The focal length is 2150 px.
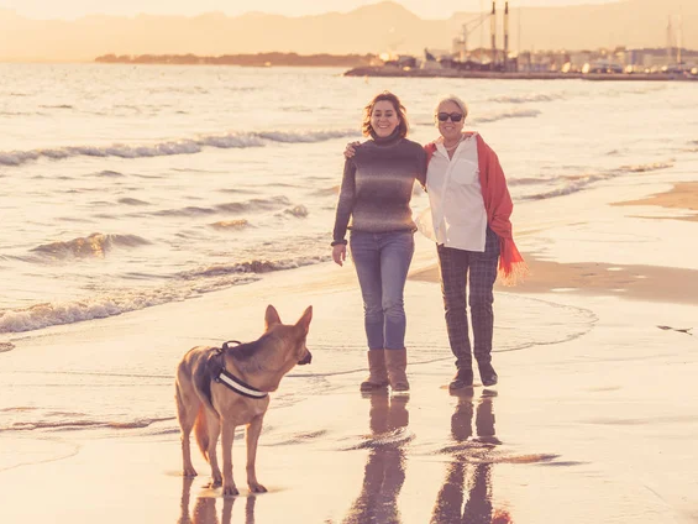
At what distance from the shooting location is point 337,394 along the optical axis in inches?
495

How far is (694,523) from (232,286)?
13.6m

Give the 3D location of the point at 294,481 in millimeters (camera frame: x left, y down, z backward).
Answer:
(235, 950, -9333)

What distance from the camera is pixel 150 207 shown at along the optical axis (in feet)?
113

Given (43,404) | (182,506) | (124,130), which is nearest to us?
(182,506)

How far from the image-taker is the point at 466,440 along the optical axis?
10517 millimetres

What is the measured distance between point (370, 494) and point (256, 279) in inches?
526

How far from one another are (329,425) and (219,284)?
1040 centimetres

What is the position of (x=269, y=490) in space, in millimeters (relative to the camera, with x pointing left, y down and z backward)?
(335, 966, -9128)

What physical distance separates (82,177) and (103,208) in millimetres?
9521

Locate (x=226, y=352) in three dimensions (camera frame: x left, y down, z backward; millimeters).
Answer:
(514, 382, -9060)

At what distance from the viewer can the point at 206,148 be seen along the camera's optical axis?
59795 millimetres

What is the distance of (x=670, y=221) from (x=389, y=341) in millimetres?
15552

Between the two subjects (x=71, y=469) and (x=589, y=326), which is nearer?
(x=71, y=469)

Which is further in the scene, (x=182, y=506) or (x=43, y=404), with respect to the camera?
(x=43, y=404)

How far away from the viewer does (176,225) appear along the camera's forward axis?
30.6 metres

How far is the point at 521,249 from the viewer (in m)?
24.1

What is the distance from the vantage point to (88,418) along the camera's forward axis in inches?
453

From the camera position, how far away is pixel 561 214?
1258 inches

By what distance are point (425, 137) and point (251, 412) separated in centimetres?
6451

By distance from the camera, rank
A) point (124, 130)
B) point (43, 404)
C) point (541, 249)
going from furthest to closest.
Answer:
point (124, 130)
point (541, 249)
point (43, 404)

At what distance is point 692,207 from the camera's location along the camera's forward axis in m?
31.3

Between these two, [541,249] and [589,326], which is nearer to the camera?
[589,326]
